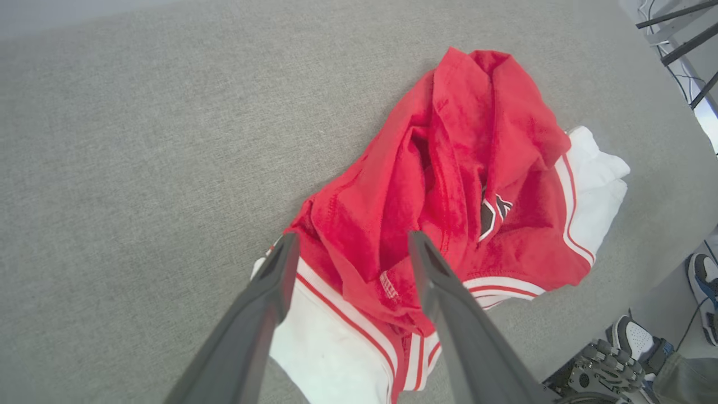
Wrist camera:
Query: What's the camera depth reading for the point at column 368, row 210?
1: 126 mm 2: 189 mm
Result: 2
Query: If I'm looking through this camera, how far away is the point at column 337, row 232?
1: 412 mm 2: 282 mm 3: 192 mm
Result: 3
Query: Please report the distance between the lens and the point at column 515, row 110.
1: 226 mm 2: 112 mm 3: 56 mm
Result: 1
